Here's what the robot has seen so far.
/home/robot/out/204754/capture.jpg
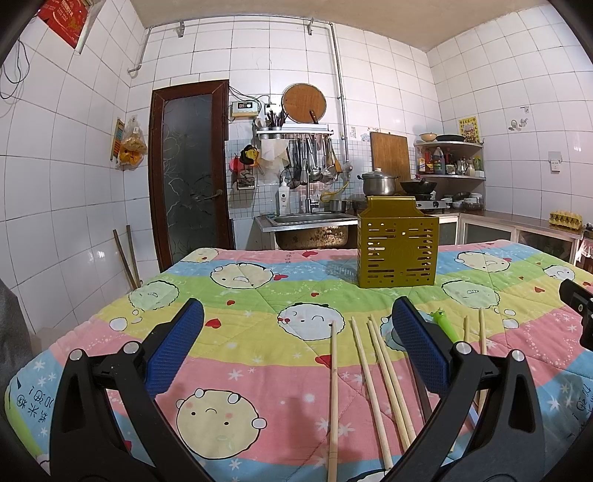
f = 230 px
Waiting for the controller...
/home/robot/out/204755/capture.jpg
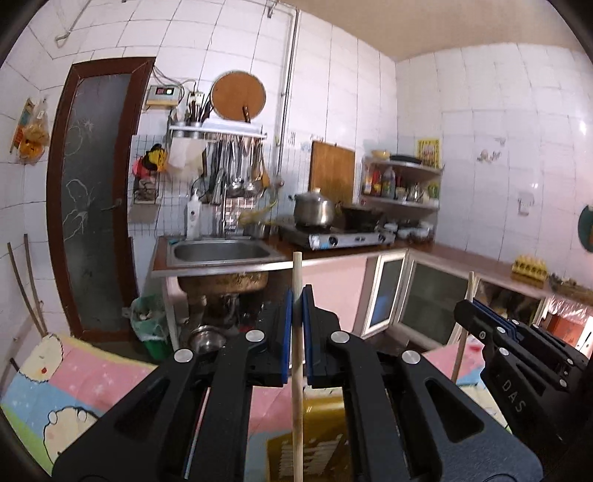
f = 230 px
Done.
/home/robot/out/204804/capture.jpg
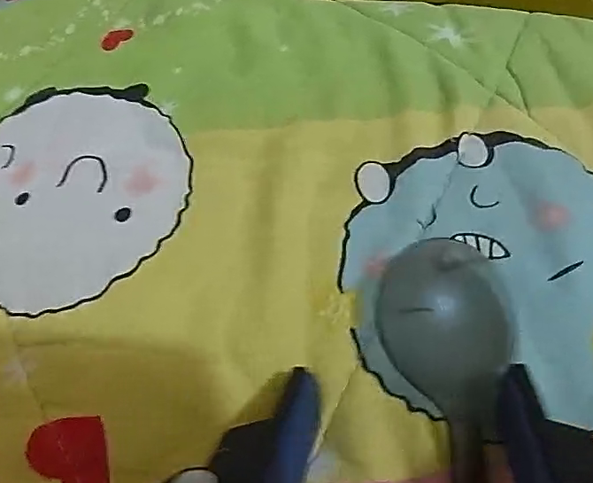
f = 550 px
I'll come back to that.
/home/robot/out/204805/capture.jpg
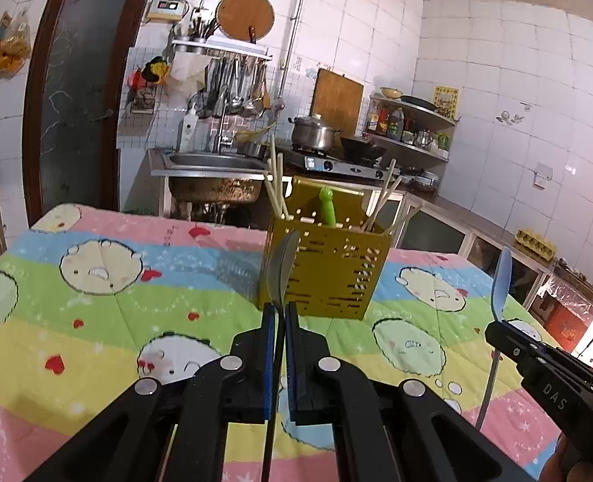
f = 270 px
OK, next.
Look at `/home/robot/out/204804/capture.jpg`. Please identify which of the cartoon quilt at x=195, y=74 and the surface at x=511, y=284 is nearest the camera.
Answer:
The surface at x=511, y=284
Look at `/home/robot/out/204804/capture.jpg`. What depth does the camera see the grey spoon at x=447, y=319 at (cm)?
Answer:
12 cm
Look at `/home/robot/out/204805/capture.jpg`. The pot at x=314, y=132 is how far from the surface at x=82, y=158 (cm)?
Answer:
133 cm
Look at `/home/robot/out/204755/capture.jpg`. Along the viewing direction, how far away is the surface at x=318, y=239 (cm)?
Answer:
114 cm
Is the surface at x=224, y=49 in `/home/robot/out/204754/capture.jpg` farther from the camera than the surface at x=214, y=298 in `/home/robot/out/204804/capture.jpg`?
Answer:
Yes
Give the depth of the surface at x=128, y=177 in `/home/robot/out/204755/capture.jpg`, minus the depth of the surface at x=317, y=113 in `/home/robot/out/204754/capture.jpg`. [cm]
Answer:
-64 cm
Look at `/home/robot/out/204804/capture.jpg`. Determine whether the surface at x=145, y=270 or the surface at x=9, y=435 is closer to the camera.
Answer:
The surface at x=9, y=435
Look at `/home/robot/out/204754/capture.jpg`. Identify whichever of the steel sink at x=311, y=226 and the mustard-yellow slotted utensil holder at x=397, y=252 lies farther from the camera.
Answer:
The steel sink
